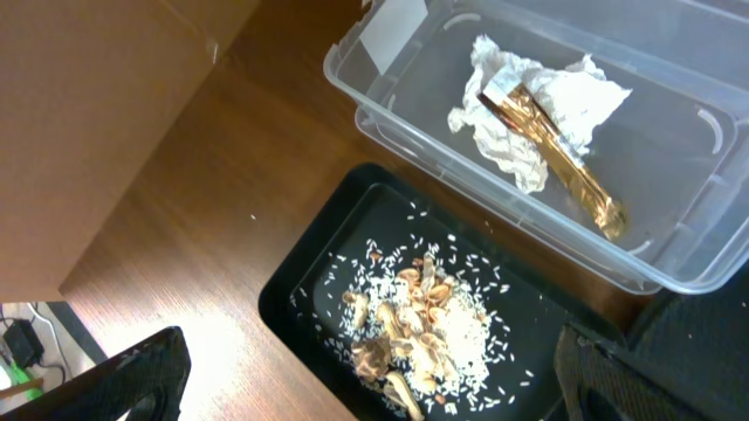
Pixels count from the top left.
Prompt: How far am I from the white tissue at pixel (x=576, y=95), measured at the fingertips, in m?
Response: 0.31 meters

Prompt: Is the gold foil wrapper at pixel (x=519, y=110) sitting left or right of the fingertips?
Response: Right

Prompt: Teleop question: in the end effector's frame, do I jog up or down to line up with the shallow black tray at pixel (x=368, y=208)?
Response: Down

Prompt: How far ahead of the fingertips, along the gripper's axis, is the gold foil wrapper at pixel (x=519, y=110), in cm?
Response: 26 centimeters

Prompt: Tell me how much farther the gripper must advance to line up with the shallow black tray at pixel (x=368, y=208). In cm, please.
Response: 29 centimeters

